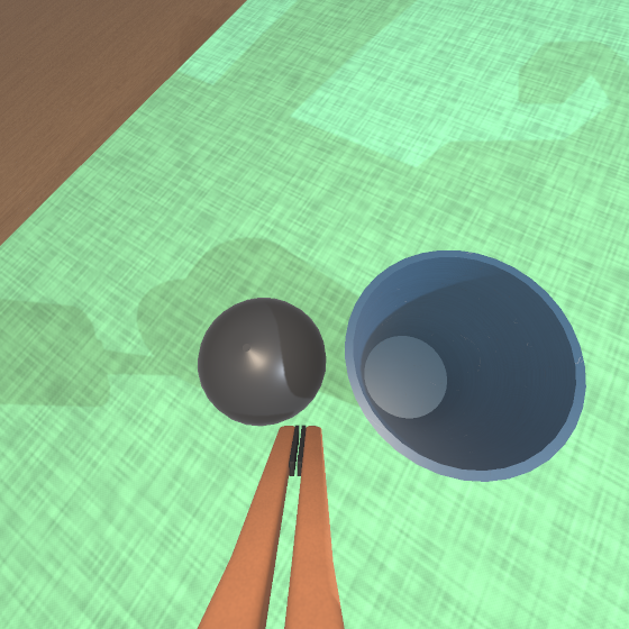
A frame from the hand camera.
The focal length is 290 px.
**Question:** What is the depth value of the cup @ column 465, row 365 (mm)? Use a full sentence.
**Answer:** The cup @ column 465, row 365 sits 155 mm from the camera.

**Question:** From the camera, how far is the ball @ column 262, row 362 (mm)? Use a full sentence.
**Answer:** From the lens, the ball @ column 262, row 362 is about 121 mm away.

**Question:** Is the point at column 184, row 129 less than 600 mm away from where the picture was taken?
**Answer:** Yes.

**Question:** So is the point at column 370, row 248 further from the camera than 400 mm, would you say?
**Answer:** No.

